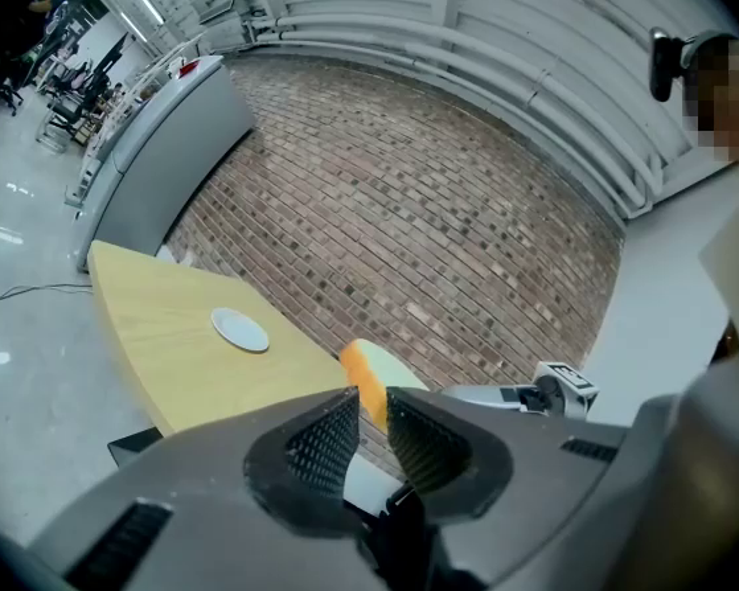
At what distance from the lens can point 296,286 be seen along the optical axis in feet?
3.273

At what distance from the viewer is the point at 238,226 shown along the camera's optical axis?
1.078 metres

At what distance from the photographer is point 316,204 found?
103.0 centimetres

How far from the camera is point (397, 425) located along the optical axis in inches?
3.82

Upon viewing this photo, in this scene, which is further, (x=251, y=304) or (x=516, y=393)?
(x=251, y=304)

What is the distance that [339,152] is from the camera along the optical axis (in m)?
1.054

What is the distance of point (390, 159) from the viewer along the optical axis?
1.015 m

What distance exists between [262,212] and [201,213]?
23.06 inches

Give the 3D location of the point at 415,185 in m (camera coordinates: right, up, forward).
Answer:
(0.252, 0.600, 0.984)

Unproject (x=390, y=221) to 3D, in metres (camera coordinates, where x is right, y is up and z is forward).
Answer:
(0.108, 0.380, 0.978)

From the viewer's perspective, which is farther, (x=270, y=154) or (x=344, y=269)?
(x=270, y=154)

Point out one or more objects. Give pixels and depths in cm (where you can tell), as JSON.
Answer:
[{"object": "plate", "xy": [238, 332], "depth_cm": 44.3}, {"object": "crust", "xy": [370, 382]}]

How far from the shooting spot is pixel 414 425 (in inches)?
3.20

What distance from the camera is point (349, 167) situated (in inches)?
40.73

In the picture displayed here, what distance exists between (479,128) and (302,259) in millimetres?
1438

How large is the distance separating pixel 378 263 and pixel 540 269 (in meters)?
0.886

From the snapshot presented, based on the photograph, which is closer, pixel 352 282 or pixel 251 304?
pixel 251 304

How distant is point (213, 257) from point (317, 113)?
1258 mm
